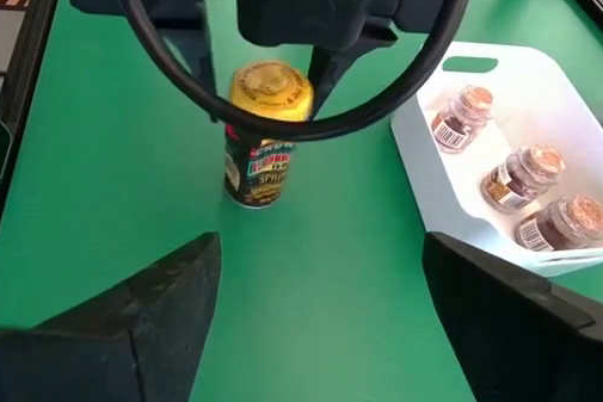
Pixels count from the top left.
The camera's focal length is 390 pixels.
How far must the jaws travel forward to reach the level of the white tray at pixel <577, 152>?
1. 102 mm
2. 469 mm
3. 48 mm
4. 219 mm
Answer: 4
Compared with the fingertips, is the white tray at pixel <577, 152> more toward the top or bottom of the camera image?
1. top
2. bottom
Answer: 1
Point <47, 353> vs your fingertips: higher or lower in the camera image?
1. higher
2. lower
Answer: 2
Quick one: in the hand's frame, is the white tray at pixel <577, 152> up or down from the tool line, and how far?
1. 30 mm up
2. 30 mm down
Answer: 2
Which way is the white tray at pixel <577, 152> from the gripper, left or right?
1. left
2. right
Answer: 2
